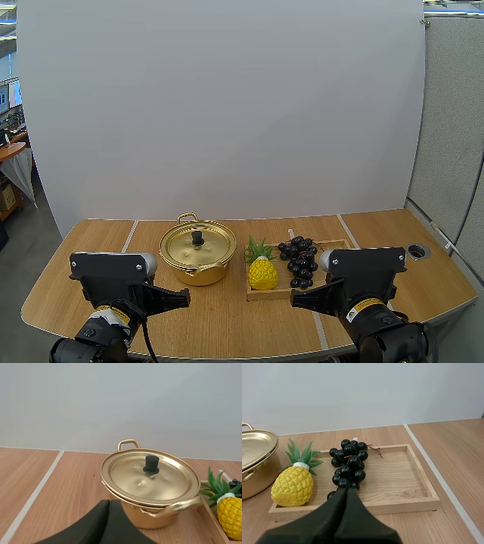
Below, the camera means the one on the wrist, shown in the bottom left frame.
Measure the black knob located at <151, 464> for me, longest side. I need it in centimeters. close to 3 cm
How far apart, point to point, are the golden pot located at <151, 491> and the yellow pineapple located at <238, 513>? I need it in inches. Somewhere around 5 in.
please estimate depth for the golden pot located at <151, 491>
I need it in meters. It's roughly 0.25 m from the lens.
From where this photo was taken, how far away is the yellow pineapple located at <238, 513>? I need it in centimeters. I'd say 24 cm.
